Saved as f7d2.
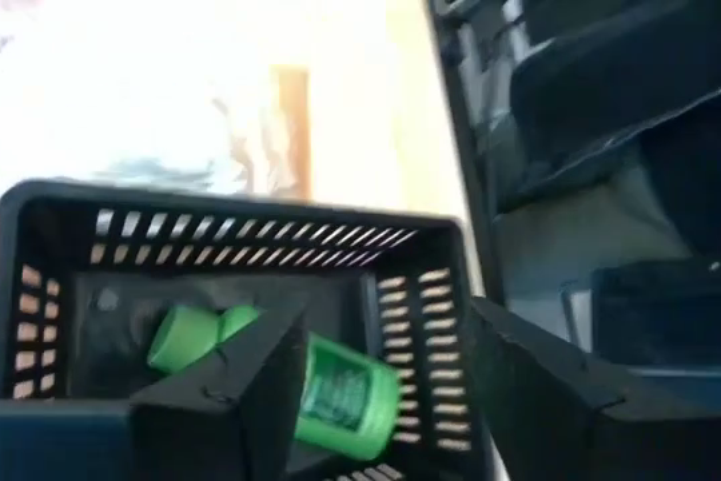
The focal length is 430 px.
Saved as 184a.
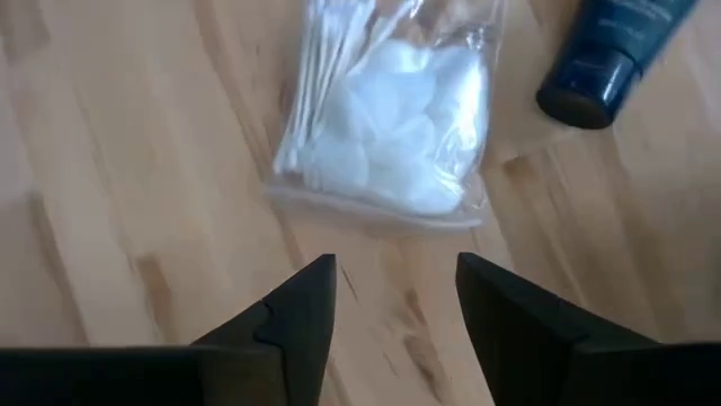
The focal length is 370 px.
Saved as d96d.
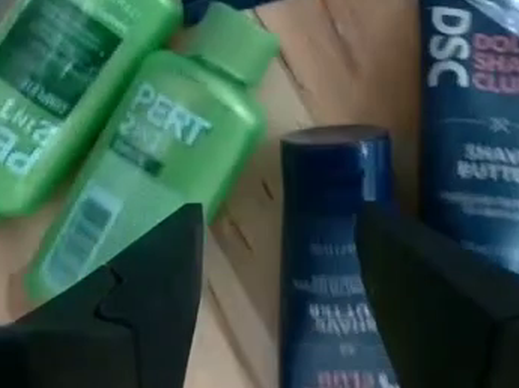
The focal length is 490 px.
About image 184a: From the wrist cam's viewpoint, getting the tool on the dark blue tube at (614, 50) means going up.
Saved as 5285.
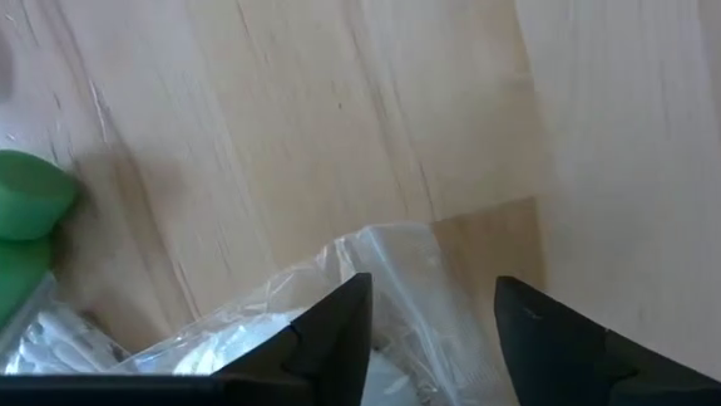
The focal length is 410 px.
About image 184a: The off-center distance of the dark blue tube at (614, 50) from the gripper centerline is 7.5 centimeters right.
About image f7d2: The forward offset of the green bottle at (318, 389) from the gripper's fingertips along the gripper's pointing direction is 3.8 centimeters.
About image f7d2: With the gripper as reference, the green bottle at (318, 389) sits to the left.
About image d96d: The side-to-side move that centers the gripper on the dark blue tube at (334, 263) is 1.4 centimeters right.
